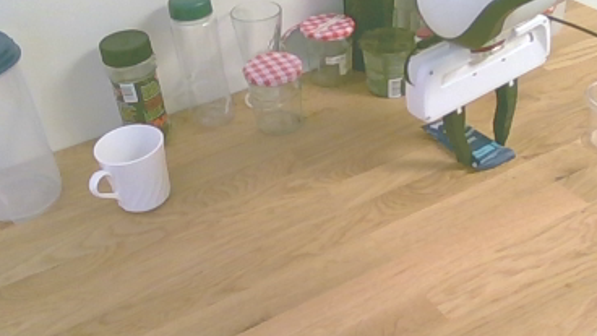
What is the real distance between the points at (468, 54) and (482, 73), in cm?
3.9
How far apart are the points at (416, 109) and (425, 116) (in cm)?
1.3
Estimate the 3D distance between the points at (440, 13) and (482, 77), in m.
0.202
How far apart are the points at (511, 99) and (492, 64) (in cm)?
7.6
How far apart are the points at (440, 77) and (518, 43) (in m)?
0.118
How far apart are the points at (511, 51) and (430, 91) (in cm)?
12.3
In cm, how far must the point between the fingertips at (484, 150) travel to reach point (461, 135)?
6.7
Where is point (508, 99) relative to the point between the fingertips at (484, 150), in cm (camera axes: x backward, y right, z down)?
3.5, 2.1, -6.2
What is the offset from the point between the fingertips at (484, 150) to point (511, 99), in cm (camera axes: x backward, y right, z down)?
3.2, 2.6, -6.2
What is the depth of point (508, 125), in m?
0.821
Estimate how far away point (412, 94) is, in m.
0.728
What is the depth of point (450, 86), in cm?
72.9
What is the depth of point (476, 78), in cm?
74.4
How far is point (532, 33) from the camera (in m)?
0.763
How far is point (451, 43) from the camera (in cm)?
58.5
